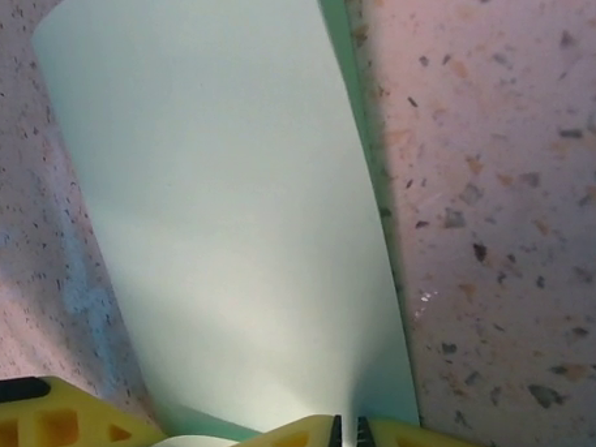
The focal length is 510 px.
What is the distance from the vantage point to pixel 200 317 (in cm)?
12.3

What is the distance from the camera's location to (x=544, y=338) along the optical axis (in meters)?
0.063

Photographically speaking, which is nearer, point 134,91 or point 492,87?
point 492,87

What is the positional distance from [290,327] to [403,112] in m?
0.049

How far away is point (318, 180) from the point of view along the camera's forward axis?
0.279ft

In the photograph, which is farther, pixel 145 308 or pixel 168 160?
pixel 145 308

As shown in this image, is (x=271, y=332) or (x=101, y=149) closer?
(x=271, y=332)

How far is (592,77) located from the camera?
0.053m

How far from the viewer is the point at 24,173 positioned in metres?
0.183

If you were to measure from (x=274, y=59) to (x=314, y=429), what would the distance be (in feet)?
0.198

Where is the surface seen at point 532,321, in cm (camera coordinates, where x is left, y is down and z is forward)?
(-3.1, 1.3, 6.4)

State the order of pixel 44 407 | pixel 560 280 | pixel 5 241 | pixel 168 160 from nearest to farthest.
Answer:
pixel 560 280 < pixel 168 160 < pixel 44 407 < pixel 5 241

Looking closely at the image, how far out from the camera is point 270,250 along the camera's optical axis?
0.099 m

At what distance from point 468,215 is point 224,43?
0.054 metres

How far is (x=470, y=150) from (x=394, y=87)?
0.047 ft

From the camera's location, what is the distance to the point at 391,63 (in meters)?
0.071

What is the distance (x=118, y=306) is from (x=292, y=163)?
0.302 ft

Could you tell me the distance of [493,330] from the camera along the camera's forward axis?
6.8cm

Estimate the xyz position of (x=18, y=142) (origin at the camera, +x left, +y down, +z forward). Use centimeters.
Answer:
(9.2, -2.7, 17.9)

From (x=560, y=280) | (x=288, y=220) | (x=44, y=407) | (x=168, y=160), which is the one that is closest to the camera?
(x=560, y=280)

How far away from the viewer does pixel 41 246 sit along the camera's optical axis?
0.622 ft

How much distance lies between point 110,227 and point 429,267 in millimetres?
101

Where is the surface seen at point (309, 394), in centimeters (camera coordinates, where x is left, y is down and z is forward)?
(-0.2, 3.4, 10.1)
